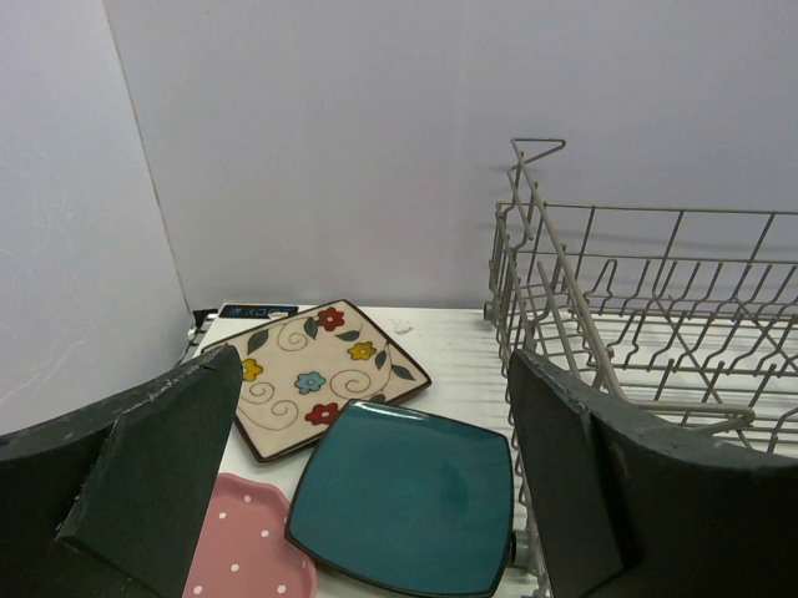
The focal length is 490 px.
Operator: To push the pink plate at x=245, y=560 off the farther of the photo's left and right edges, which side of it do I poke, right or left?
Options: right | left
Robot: left
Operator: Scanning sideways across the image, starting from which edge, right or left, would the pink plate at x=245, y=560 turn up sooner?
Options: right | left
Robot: left
